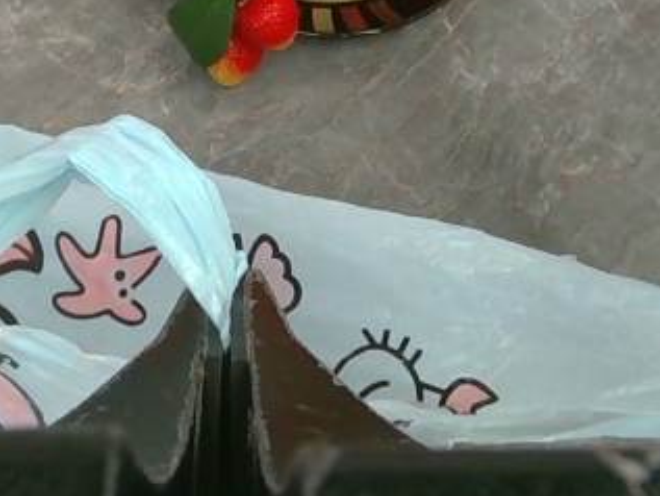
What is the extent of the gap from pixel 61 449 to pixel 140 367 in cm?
6.6

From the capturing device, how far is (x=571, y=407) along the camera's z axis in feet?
1.02

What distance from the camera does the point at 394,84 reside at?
508 millimetres

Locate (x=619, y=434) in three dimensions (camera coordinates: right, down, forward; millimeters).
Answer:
(102, 66, 307)

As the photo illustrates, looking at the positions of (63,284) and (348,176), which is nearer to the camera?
(63,284)

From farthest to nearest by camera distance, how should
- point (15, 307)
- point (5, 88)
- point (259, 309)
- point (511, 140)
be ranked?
point (511, 140)
point (5, 88)
point (15, 307)
point (259, 309)

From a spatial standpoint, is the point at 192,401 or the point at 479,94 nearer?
the point at 192,401

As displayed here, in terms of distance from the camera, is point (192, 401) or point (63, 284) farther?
point (63, 284)

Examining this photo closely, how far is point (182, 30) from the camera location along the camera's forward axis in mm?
456

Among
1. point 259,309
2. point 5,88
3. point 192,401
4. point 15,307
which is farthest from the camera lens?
point 5,88

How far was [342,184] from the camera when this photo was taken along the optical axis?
1.581 feet

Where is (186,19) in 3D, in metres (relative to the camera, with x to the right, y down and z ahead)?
(-0.081, -0.128, 0.447)

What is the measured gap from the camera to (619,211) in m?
0.50

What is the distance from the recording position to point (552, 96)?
522mm

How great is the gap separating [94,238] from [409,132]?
21.6 cm

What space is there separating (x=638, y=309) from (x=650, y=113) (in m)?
0.25

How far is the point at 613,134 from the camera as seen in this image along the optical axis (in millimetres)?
520

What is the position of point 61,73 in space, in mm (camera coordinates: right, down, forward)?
(-163, -105, 475)

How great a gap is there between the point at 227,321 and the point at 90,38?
414mm

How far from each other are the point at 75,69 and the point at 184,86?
67 mm

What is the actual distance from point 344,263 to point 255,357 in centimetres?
22.7

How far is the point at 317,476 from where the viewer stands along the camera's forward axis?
0.04 m

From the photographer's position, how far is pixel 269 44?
0.44m
